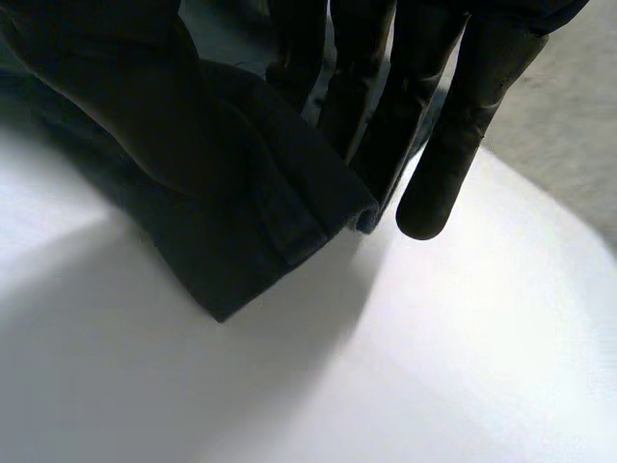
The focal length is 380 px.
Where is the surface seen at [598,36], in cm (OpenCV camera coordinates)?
(39.2, -25.7, 50.4)

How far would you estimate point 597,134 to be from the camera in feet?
1.803

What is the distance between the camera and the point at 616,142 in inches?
21.46

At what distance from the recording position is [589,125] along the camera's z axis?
1.799 ft

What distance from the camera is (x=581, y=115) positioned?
21.52 inches

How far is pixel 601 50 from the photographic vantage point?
509 mm

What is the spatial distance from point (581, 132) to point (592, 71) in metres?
0.083

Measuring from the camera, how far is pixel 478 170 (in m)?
0.497

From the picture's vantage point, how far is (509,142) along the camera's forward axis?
0.596 m

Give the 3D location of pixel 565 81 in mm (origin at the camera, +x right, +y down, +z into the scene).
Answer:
(371, -209, 536)

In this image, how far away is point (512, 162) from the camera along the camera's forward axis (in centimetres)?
60.7

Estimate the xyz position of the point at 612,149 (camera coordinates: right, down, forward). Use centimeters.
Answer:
(45.0, -11.6, 55.0)

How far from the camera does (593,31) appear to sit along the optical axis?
504 millimetres
